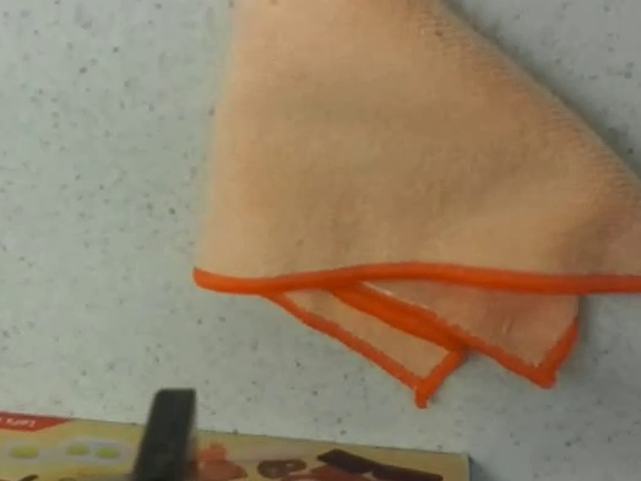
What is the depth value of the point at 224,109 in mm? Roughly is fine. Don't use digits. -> two hundred eighty-six millimetres
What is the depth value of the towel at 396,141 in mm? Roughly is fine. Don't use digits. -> two hundred seventy-five millimetres
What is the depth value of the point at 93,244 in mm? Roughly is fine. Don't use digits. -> three hundred twenty-two millimetres
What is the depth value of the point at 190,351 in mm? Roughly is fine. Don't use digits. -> three hundred thirty-eight millimetres
